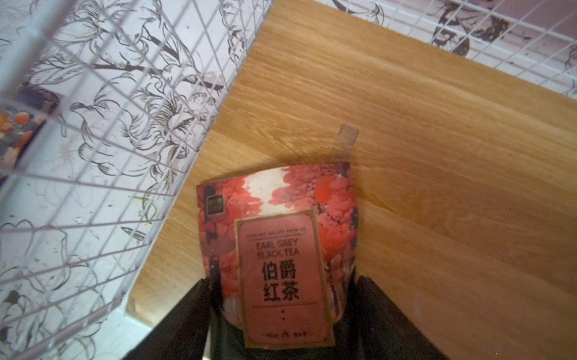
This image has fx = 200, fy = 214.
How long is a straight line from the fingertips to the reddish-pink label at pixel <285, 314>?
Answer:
1.7 centimetres
